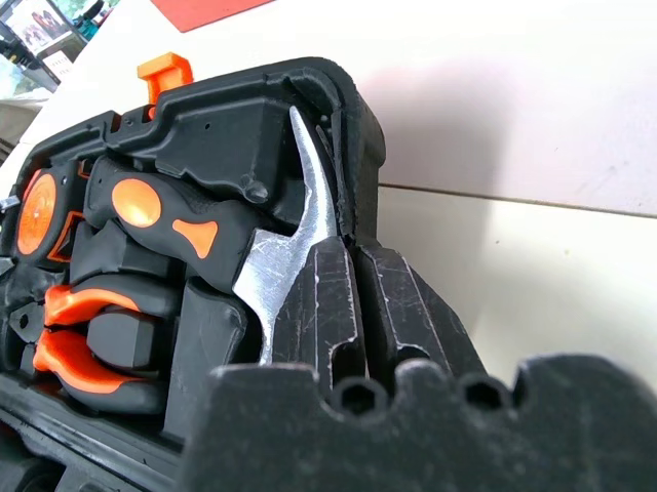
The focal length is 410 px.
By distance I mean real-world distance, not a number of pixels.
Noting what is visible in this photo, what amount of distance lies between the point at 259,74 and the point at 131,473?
139 mm

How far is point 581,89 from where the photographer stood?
0.518ft

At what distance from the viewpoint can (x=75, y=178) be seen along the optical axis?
8.20 inches

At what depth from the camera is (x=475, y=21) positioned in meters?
0.20

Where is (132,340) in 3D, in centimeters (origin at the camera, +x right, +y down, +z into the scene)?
(-7.7, 3.9, 16.2)

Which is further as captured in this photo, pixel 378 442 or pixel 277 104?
pixel 277 104

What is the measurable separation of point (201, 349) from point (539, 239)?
0.395ft

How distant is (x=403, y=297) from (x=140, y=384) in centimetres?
11.7

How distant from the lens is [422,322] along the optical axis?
0.217 feet

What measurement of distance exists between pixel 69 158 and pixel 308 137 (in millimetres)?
160

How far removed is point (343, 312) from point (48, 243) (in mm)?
200

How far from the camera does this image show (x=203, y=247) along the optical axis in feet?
0.47

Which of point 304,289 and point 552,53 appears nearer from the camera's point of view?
point 304,289

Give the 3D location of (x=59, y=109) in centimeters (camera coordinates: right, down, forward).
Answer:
(-36.2, -18.5, 54.6)

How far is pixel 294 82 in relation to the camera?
0.14 m

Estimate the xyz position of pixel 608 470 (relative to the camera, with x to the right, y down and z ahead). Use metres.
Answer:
(0.027, 0.021, 0.038)

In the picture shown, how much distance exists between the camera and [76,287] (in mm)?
189

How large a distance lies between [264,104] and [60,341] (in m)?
0.14

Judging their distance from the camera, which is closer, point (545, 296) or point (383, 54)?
point (545, 296)

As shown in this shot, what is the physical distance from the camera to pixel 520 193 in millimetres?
150

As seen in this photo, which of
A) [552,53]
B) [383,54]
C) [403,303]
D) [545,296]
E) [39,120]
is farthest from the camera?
[39,120]

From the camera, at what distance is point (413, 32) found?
0.734 ft

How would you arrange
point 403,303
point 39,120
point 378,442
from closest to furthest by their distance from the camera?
point 378,442 → point 403,303 → point 39,120
